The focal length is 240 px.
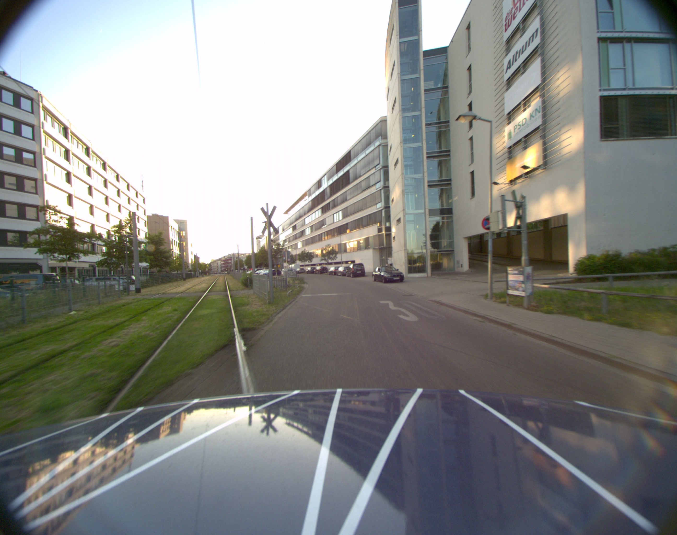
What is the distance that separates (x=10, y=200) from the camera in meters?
26.1

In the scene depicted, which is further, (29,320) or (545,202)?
(545,202)

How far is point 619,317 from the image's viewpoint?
573 centimetres

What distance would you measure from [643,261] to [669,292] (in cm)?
449

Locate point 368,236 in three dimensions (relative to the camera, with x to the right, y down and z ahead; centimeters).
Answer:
(502, -583, 4086)

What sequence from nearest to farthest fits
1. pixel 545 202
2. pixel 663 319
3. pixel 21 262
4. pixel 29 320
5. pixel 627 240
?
pixel 663 319 → pixel 29 320 → pixel 627 240 → pixel 545 202 → pixel 21 262

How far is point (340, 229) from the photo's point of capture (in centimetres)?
5081

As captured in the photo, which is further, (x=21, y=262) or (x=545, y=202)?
(x=21, y=262)

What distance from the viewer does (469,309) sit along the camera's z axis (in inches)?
319

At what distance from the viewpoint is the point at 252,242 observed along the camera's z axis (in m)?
22.8

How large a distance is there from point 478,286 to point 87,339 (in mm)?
16692

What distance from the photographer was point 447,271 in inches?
1105

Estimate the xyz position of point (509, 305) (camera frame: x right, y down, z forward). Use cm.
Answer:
(548, 113, 768)

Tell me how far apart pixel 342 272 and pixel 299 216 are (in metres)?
46.4

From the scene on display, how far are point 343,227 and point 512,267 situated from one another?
33.4m

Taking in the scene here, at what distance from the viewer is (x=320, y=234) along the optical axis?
200 feet

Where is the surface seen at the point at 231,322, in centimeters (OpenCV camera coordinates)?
(-350, 168, 765)

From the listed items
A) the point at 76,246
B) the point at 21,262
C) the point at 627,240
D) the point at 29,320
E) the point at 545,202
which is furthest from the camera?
the point at 21,262

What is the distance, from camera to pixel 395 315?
26.9ft

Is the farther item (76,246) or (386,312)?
(76,246)

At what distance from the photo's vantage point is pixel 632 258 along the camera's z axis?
10.5 meters

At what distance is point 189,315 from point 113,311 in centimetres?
448

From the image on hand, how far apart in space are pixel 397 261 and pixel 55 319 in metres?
25.4
